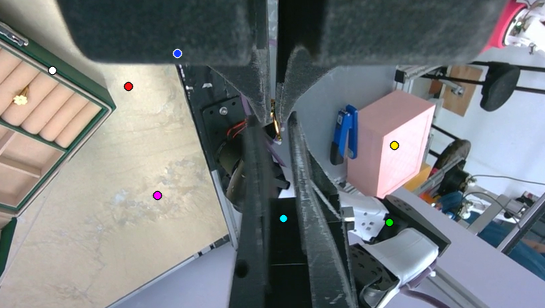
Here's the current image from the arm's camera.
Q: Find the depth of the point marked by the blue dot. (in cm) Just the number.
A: 3.3
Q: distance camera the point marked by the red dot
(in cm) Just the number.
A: 37.8
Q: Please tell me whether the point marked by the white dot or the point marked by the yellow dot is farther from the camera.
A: point marked by the yellow dot
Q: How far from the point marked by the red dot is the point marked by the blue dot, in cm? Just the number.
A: 39.7
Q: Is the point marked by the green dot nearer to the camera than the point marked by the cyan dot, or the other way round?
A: point marked by the cyan dot
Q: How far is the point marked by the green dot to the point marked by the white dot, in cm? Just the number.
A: 49.6
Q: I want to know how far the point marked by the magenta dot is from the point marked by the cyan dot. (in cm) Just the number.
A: 36.0
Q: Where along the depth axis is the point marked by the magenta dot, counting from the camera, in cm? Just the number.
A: 49.4
